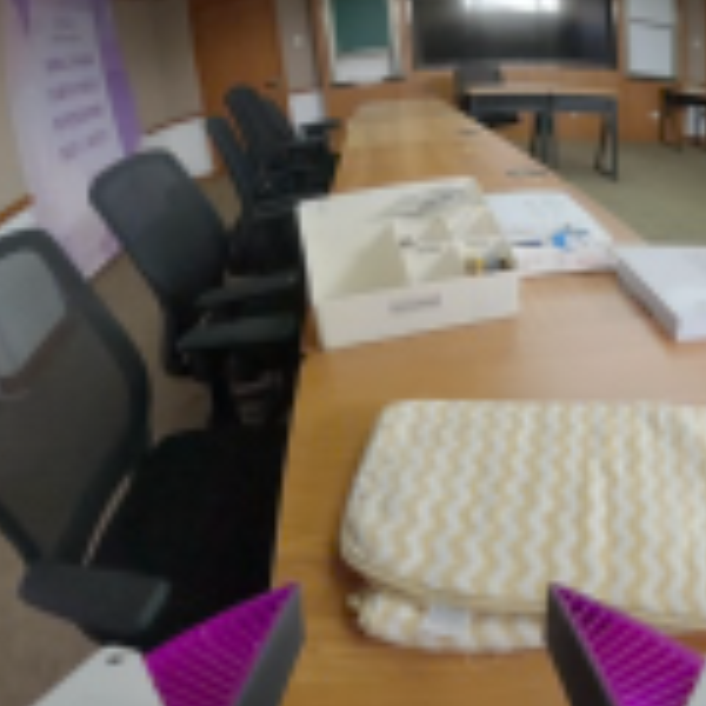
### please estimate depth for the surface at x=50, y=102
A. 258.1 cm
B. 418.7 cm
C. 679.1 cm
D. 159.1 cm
A. 258.1 cm

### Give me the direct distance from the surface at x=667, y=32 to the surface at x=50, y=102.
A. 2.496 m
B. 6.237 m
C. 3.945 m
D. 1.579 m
B. 6.237 m

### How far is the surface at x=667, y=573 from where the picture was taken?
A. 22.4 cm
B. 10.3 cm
A. 22.4 cm

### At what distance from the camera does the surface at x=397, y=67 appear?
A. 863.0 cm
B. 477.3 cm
B. 477.3 cm

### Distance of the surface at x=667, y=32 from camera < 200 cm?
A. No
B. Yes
A. No

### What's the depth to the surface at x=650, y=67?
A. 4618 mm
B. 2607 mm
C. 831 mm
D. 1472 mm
A. 4618 mm

